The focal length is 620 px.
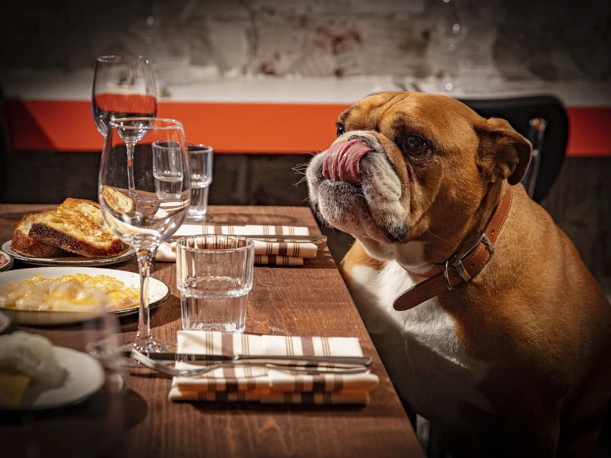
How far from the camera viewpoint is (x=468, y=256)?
48.4 inches

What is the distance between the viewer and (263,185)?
10.7 ft

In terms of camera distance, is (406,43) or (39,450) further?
(406,43)

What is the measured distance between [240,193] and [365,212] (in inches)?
84.2

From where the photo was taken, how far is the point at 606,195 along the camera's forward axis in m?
3.44

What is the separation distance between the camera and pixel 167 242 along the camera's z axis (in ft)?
4.19

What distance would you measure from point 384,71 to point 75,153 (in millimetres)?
1598

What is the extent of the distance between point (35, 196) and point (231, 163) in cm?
100

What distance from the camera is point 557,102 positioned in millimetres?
2042

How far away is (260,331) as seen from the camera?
0.90m

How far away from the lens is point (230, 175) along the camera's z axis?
3.22 meters

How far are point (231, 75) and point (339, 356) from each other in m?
2.59

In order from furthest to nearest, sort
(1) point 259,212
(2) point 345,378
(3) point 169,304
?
(1) point 259,212 > (3) point 169,304 > (2) point 345,378

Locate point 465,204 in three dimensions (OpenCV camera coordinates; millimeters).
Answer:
(324, -49, 1256)

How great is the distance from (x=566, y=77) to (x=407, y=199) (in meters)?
2.56

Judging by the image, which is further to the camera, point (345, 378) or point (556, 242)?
point (556, 242)

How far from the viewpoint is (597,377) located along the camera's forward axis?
1.38 meters

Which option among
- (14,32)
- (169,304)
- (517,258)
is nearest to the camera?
(169,304)

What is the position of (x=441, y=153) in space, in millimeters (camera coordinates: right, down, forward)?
(270, -149, 1231)

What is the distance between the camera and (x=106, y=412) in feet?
1.43

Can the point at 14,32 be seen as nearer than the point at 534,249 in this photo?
No

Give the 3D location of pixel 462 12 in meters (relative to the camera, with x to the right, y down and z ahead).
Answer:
(0.81, -1.12, 3.21)

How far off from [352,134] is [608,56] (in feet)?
8.83
